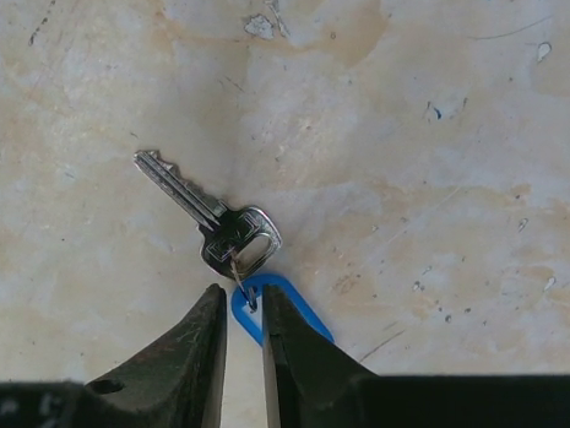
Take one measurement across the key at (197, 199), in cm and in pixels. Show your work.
Physical size: about 5.1 cm
Edges: (148, 150), (261, 264)
Size in pixels = sqrt((261 - 148)^2 + (264 - 150)^2) = 161 px
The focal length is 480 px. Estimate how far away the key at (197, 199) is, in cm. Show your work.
Distance from the camera = focal length * physical size / size in pixels = 480 * 5.1 / 161 = 15.2 cm
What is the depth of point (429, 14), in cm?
13.3
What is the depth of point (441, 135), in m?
0.148
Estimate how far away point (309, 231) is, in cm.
15.6
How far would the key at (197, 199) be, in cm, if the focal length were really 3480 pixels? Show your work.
Distance from the camera = focal length * physical size / size in pixels = 3480 * 5.1 / 161 = 110.2 cm
